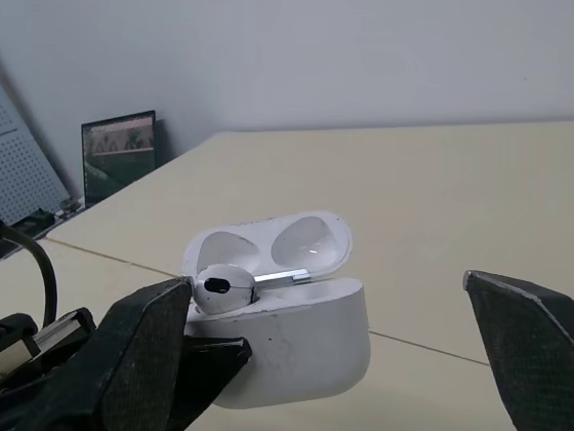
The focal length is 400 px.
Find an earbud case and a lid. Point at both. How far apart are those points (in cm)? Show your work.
Earbud case: at (305, 330), depth: about 10.5 cm
Lid: at (312, 241), depth: about 11.6 cm
Difference across the image: about 2.4 cm
Depth difference = 11.6 - 10.5 = 1.1 cm
Straight-line distance = sqrt(difference across the image^2 + depth difference^2) = sqrt(2.4^2 + 1.1^2) = 2.6 cm
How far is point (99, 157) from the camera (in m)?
1.034
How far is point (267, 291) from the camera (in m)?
0.110
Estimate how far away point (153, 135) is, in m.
0.943
